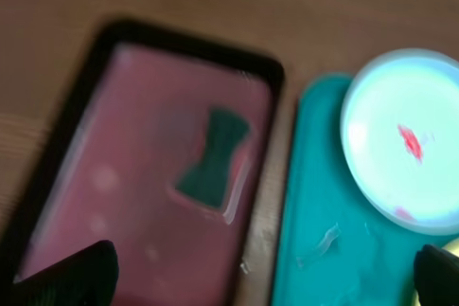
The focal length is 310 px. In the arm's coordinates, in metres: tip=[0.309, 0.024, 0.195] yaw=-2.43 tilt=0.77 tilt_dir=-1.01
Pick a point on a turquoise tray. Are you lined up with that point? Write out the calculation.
Turquoise tray: at (348, 283)
Where the gripper would land, going straight down: (233, 249)
Error right in the image ≈ 0.110 m
Error up in the image ≈ -0.030 m
Image right, in the arm's axes = (cos(yaw), sin(yaw)) = (cos(-2.43), sin(-2.43)) = (-0.757, -0.653)
Image up, in the arm's axes = (-sin(yaw), cos(yaw)) = (0.653, -0.757)
Move = error right × image right + error up × image up = 0.110 × (-0.757, -0.653) + (-0.030) × (0.653, -0.757) = (-0.103, -0.049) m
New position = tip + move = (0.309, 0.024) + (-0.103, -0.049) = (0.206, -0.025) m
Distance to move = √((-0.103)² + (-0.049)²) = 0.114 m
Lined up (within 0.02 m)? 0.114 ≥ 0.02, so no
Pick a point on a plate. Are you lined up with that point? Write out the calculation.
Plate: at (424, 136)
Where the gripper would land, going straight down: (233, 249)
Error right in the image ≈ 0.200 m
Error up in the image ≈ 0.118 m
Image right, in the arm's axes = (cos(yaw), sin(yaw)) = (cos(-2.43), sin(-2.43)) = (-0.757, -0.653)
Image up, in the arm's axes = (-sin(yaw), cos(yaw)) = (0.653, -0.757)
Move = error right × image right + error up × image up = 0.200 × (-0.757, -0.653) + 0.118 × (0.653, -0.757) = (-0.074, -0.220) m
New position = tip + move = (0.309, 0.024) + (-0.074, -0.220) = (0.235, -0.196) m
Distance to move = √((-0.074)² + (-0.220)²) = 0.232 m
Lined up (within 0.02 m)? 0.232 ≥ 0.02, so no
